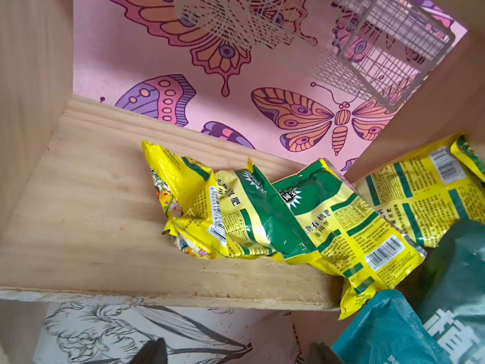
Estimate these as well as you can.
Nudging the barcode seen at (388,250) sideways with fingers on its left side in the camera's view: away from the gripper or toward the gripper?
away from the gripper

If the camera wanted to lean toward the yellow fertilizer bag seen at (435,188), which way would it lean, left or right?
right

